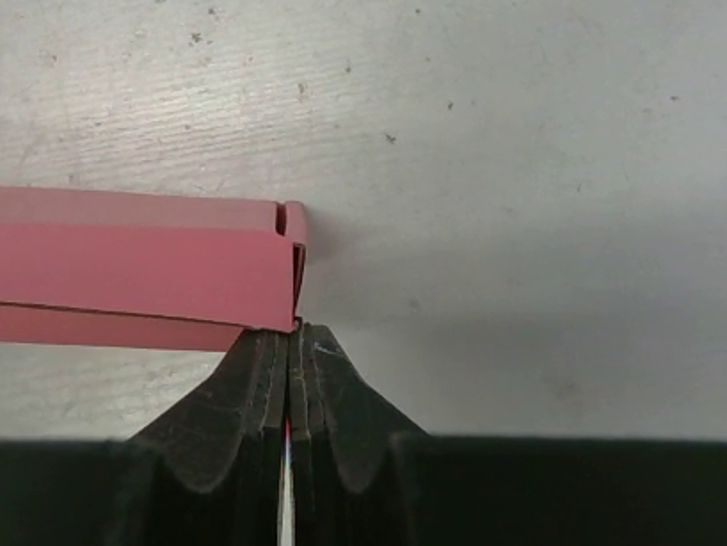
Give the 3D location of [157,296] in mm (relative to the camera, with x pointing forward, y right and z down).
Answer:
(145, -43, 5)

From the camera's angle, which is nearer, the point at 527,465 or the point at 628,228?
the point at 527,465

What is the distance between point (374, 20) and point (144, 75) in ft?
0.25

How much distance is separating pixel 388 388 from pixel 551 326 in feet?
0.18

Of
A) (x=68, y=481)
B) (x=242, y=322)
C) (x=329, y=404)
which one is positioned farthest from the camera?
(x=242, y=322)

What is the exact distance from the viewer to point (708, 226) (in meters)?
0.22

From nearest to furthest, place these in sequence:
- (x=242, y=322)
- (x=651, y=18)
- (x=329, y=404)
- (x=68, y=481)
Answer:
1. (x=68, y=481)
2. (x=329, y=404)
3. (x=242, y=322)
4. (x=651, y=18)

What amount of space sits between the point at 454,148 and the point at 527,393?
0.08 meters

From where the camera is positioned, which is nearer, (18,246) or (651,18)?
(18,246)

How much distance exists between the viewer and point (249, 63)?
0.22 metres

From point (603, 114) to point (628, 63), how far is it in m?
0.02

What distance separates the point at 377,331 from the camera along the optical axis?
0.23m

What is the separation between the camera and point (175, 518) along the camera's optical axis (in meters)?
0.04

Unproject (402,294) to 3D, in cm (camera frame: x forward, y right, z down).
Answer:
(22.6, 1.2, 0.6)

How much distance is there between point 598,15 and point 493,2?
0.03 metres

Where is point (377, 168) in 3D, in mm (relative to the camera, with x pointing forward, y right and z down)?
(222, 4, -33)

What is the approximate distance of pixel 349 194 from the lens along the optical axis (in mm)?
223

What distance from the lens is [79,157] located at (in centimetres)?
22.3

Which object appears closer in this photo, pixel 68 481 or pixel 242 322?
pixel 68 481

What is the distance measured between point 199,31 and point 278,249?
0.351ft

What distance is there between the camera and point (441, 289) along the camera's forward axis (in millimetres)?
226

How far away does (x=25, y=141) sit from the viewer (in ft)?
0.73

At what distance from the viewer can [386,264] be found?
225mm
